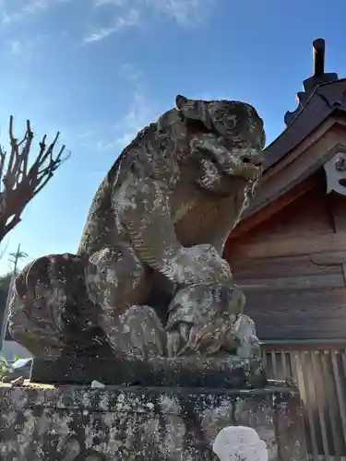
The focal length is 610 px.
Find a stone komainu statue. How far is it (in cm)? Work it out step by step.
Location: (153, 247)
Endpoints: (55, 356), (253, 109)
Apparent size = sqrt((253 - 55)^2 + (356 - 109)^2) = 317 px
True size ≈ 87.5 cm
Distance = focal length * true size / apparent size = 610 * 87.5 / 317 = 168.4 cm
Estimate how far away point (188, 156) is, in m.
1.754
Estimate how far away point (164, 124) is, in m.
1.767
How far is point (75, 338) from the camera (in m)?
1.640
